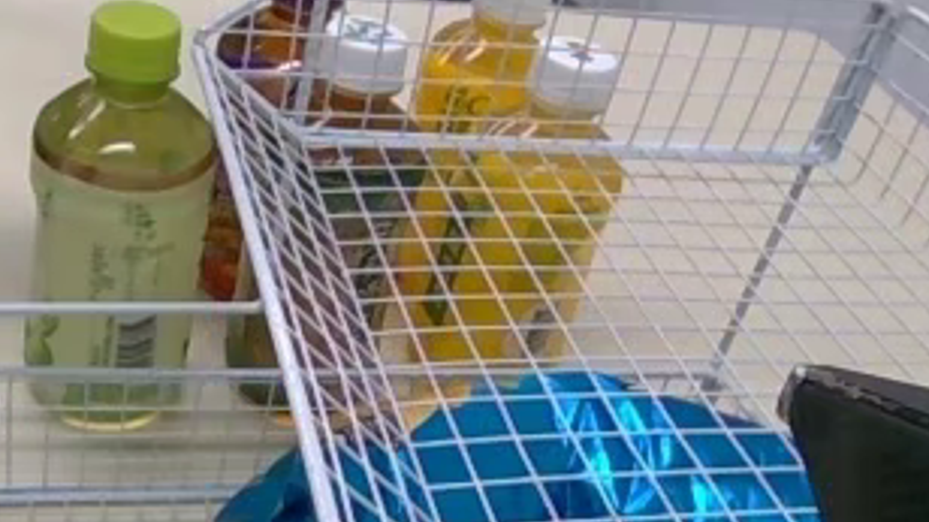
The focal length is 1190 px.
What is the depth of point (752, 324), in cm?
52.2
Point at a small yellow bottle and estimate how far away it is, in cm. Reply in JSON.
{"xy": [505, 227], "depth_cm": 41.4}
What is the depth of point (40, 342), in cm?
41.4
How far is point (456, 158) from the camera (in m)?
0.390
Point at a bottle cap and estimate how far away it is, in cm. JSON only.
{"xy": [137, 34], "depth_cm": 36.6}
